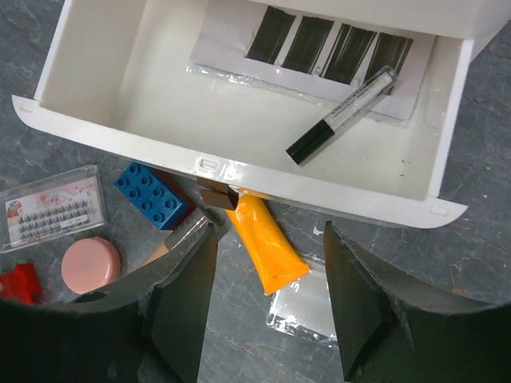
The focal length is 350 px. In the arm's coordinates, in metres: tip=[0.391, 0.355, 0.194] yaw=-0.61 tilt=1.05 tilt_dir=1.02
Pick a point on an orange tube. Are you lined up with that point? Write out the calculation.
Orange tube: pixel (280, 266)
Spot straight below the gripper: (291, 239)
Offset right in the image: about -0.009 m
Offset up in the image: about -0.025 m
Image right, in the arm's axes = (cos(yaw), sin(yaw)) = (cos(-0.61), sin(-0.61)) = (0.820, -0.573)
Image up, in the arm's axes = (-sin(yaw), cos(yaw)) = (0.573, 0.820)
Move = offset right * image right + offset up * image up = -0.009 * (0.820, -0.573) + (-0.025) * (0.573, 0.820) = (-0.022, -0.015) m
Target = tip + move = (0.391, 0.355) + (-0.022, -0.015) = (0.369, 0.340) m
Length of the move = sqrt((-0.022)^2 + (-0.015)^2) = 0.027 m
Lined up (within 0.02 m)? 0.027 >= 0.02, so no
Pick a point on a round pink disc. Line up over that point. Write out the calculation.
Round pink disc: pixel (89, 266)
Spot straight below the gripper: (291, 239)
Offset right in the image: about -0.194 m
Offset up in the image: about -0.026 m
Image right, in the arm's axes = (cos(yaw), sin(yaw)) = (cos(-0.61), sin(-0.61)) = (0.820, -0.573)
Image up, in the arm's axes = (-sin(yaw), cos(yaw)) = (0.573, 0.820)
Move = offset right * image right + offset up * image up = -0.194 * (0.820, -0.573) + (-0.026) * (0.573, 0.820) = (-0.174, 0.090) m
Target = tip + move = (0.391, 0.355) + (-0.174, 0.090) = (0.217, 0.445) m
Length of the move = sqrt((-0.174)^2 + 0.090^2) = 0.196 m
Lined up before the move (within 0.02 m)? 0.196 >= 0.02, so no
